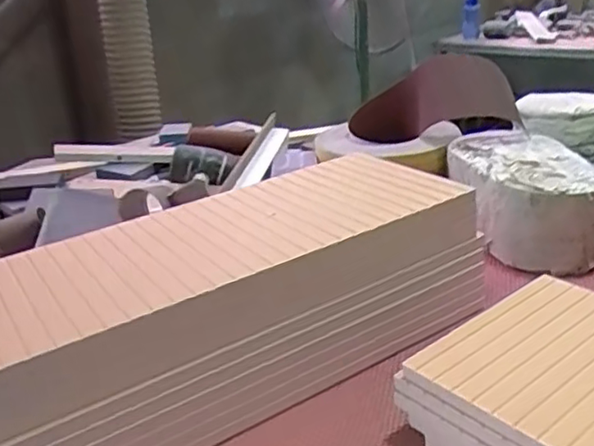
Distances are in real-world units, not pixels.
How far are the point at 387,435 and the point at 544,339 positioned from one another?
16.7 centimetres

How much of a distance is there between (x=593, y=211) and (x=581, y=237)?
0.116ft

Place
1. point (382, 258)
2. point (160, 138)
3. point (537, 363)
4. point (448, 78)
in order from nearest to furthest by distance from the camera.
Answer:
point (537, 363) → point (382, 258) → point (448, 78) → point (160, 138)

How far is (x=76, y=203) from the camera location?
84.5cm

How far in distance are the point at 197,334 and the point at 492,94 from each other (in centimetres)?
76.0

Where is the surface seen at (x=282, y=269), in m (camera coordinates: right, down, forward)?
(-0.014, 0.043, 0.589)

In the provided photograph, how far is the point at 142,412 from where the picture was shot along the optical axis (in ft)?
1.78

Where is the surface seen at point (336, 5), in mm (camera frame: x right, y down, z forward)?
(134, -742, 2158)

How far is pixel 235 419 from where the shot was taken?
0.60 meters

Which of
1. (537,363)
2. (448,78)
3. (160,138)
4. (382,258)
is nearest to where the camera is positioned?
(537,363)

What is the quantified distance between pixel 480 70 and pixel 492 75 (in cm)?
2.6

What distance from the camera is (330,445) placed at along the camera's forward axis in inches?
23.12

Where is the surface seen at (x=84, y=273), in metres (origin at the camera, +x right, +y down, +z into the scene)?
(-0.205, 0.049, 0.618)

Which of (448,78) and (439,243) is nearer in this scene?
(439,243)

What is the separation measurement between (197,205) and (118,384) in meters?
0.27

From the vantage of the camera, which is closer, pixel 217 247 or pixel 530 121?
pixel 217 247

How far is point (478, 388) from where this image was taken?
1.697 feet

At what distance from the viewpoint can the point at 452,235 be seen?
696mm

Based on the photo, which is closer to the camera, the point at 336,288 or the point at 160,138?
the point at 336,288

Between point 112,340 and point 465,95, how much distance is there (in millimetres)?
792

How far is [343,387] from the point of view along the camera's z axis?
0.66 metres

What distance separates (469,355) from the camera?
0.56 m

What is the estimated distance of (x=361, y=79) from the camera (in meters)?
2.26
